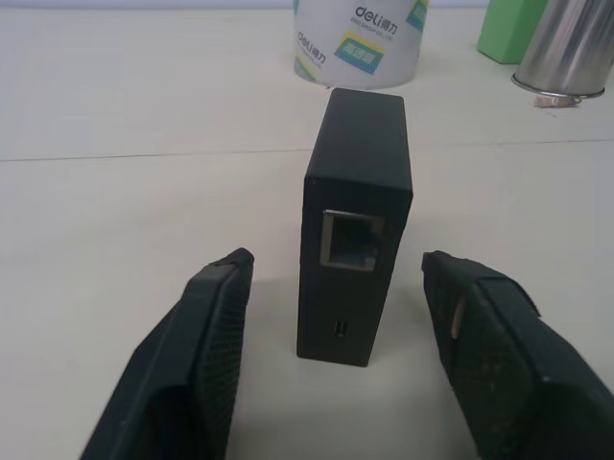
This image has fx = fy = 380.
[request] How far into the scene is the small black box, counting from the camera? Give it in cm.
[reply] 7.8
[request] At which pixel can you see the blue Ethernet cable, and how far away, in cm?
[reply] not in view
